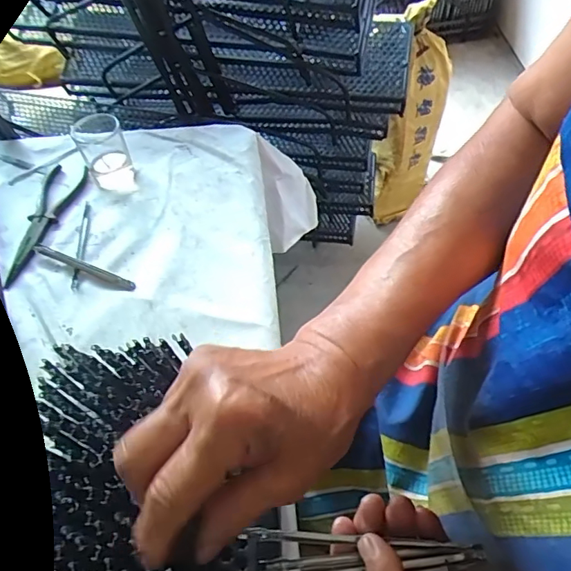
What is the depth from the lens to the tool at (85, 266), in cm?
56.6
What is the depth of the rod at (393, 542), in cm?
29.4
